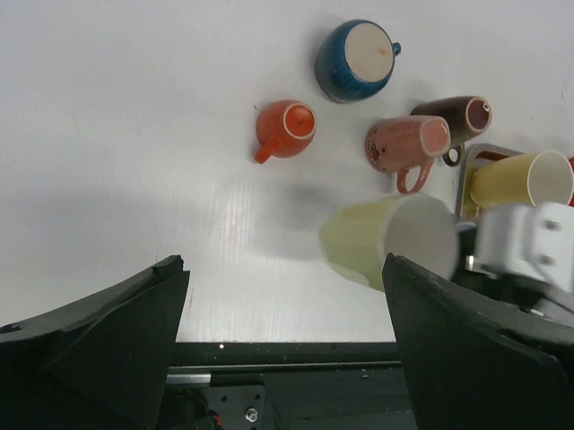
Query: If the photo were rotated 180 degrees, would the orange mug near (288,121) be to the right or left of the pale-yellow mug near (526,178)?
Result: right
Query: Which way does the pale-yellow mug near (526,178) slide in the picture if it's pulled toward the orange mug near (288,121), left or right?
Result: left
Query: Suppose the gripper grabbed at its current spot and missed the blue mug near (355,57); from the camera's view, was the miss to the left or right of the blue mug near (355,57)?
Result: left
